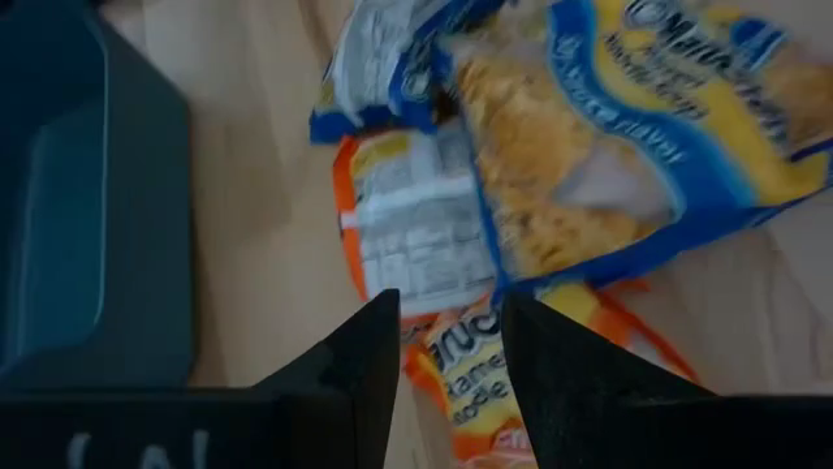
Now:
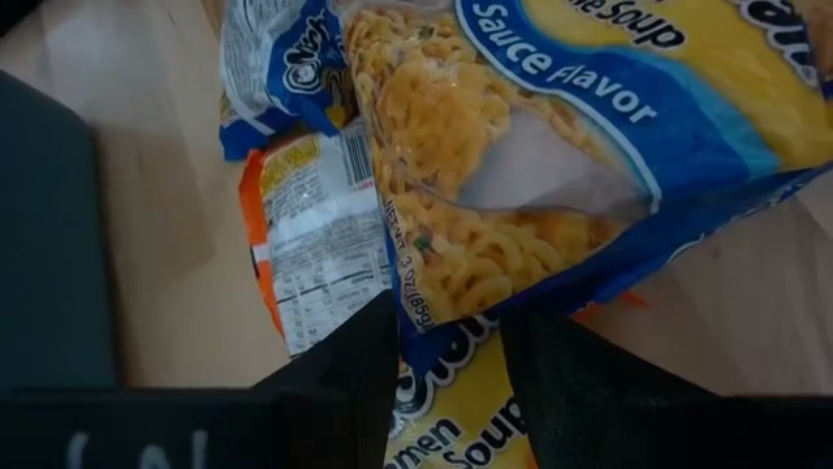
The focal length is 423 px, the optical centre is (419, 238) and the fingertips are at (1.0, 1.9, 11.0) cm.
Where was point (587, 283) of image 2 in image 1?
[624, 264]
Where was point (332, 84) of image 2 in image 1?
[434, 95]
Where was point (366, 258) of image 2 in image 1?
[445, 232]
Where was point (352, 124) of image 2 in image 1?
[441, 129]
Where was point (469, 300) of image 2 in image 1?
[550, 263]
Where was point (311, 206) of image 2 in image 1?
[401, 188]
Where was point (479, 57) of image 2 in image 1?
[565, 106]
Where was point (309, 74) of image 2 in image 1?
[421, 88]
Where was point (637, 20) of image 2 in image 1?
[675, 98]
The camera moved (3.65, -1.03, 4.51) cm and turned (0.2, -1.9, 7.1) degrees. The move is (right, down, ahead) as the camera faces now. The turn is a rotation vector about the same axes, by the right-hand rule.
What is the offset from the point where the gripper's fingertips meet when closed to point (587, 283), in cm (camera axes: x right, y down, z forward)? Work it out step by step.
Same point in image 1: (624, 264)
Lens distortion: small
Without the rotation = (624, 264) rotated by (-0.2, 1.9, -7.1) degrees = (643, 239)
Parallax in x = 643 - 587 = 56 px
Pixels from centre = 643 - 419 = 224 px
Depth = (focal length * move right - pixels from centre * move ahead) / parallax = (423 * 3.65 - 224 * 4.51) / 56 = (1543.95 - 1010.24) / 56 = 533.71 / 56 = 9.5 cm
Right of the camera = (x - centre x) * depth / focal length = (587 - 419) * 9.5 / 423 = 3.8 cm
Down from the camera = (y - centre y) * depth / focal length = (283 - 238) * 9.5 / 423 = 1.0 cm
Offset = (right, down, depth) - fingertips = (3.8, 1.0, 9.5) - (1.0, 1.9, 11.0) = (2.8, -0.9, -1.5) cm
If I closed now, would that point be between the fingertips? maybe
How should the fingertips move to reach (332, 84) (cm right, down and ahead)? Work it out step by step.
Same point in image 1: (434, 95)
Lens distortion: small
Without the rotation = (434, 95) rotated by (-0.2, 1.9, -7.1) degrees = (430, 95)
Parallax in x = 430 - 332 = 98 px
Pixels from centre = 430 - 419 = 11 px
Depth = (focal length * move right - pixels from centre * move ahead) / parallax = (423 * 3.65 - 11 * 4.51) / 98 = (1543.95 - 49.61) / 98 = 1494.34 / 98 = 15.2 cm
Right of the camera = (x - centre x) * depth / focal length = (332 - 419) * 15.2 / 423 = -3.1 cm
Down from the camera = (y - centre y) * depth / focal length = (84 - 238) * 15.2 / 423 = -5.5 cm
Offset = (right, down, depth) - fingertips = (-3.1, -5.5, 15.2) - (1.0, 1.9, 11.0) = (-4.1, -7.4, 4.2) cm
If I closed now, would that point be between the fingertips? no
